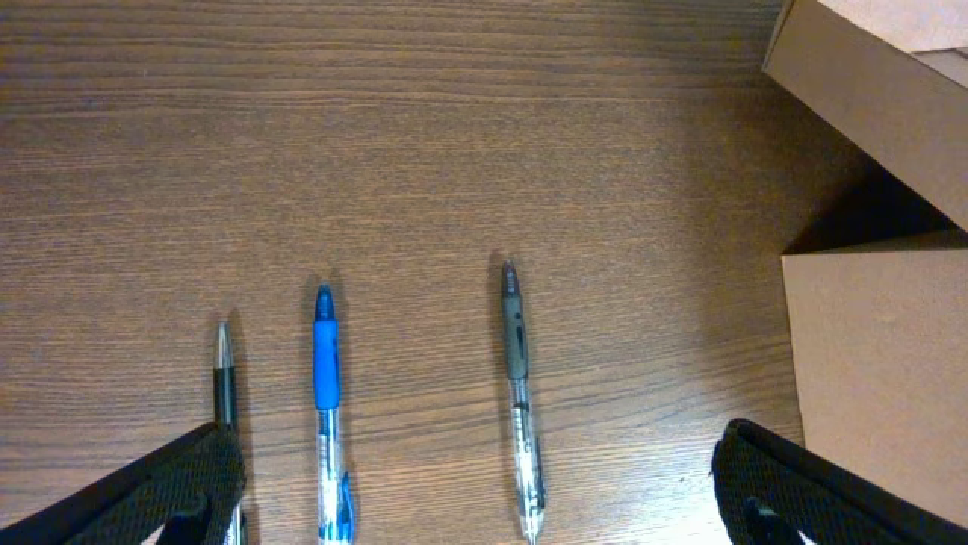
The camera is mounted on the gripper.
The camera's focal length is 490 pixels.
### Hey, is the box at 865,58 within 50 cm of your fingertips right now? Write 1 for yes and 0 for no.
1

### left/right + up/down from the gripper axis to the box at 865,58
Go 16 cm right and 6 cm up.

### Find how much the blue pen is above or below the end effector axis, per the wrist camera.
You need 13 cm down.

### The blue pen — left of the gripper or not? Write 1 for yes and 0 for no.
1

